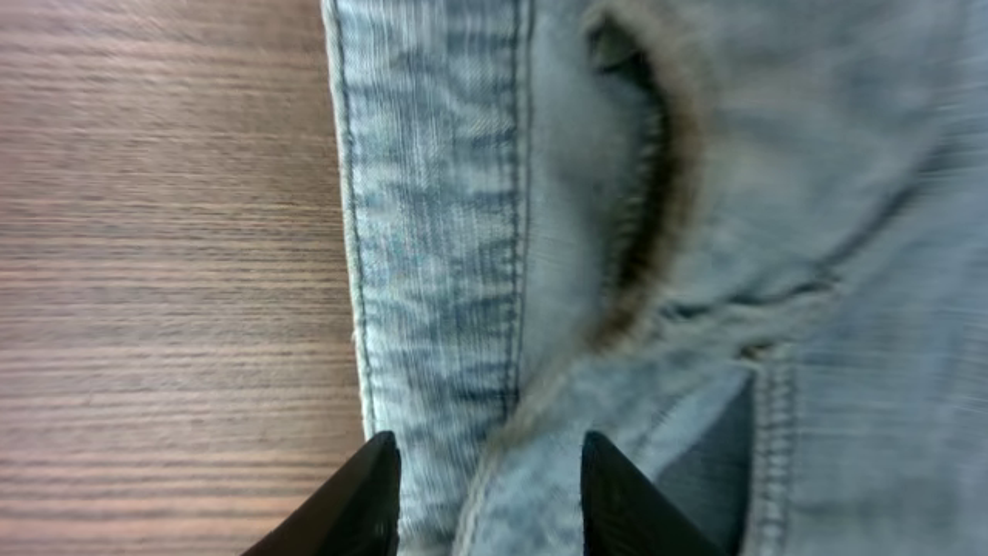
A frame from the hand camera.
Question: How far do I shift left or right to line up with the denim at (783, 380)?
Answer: The left/right gap between the gripper fingers and the denim at (783, 380) measures 8.3 cm to the right.

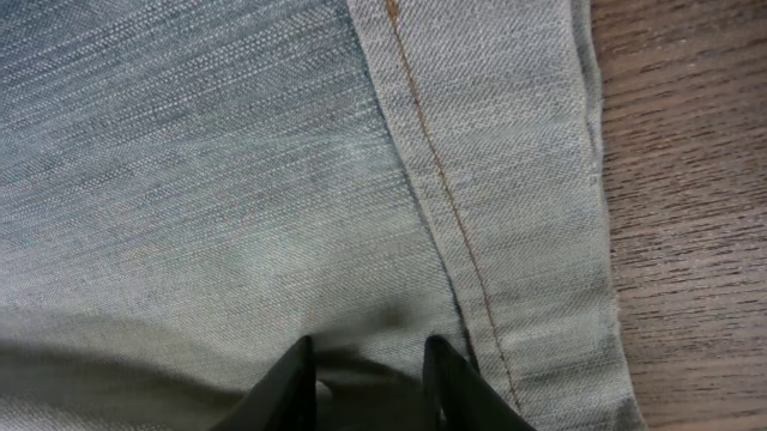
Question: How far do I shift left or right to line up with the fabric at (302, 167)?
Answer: The left/right gap between the gripper fingers and the fabric at (302, 167) measures 1.6 cm to the left.

